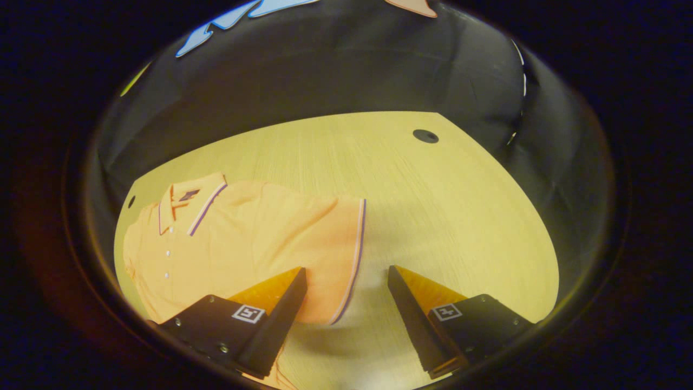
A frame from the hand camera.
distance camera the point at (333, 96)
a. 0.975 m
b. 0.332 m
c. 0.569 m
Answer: b.
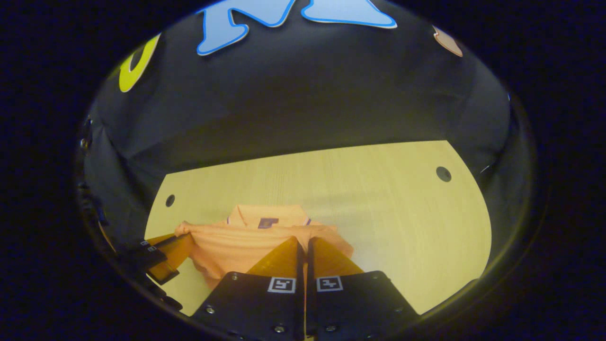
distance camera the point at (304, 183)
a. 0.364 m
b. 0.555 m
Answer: a.
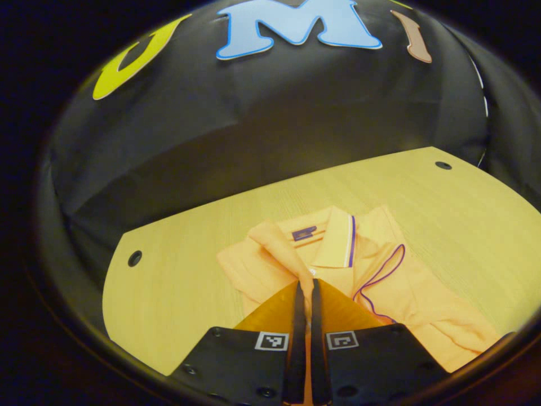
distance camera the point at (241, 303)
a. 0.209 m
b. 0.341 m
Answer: a.
